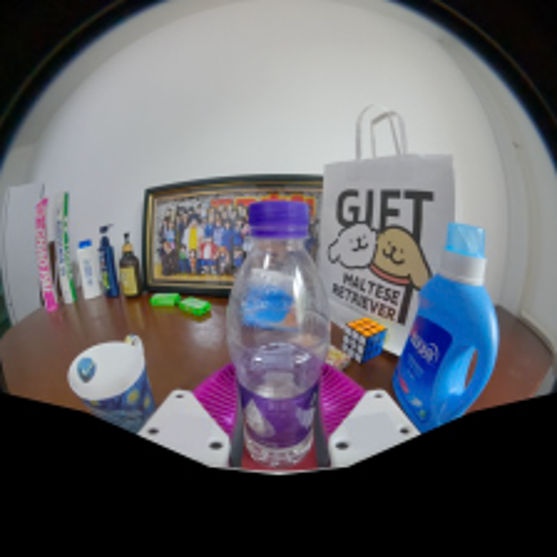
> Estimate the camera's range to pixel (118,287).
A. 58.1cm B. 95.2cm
A
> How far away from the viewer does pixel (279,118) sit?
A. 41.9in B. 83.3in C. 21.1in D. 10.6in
C
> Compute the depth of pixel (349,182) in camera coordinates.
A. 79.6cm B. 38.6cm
B
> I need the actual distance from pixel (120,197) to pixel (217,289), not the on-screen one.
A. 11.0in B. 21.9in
B
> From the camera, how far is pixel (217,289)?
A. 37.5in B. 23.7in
B
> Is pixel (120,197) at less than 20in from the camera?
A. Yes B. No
B
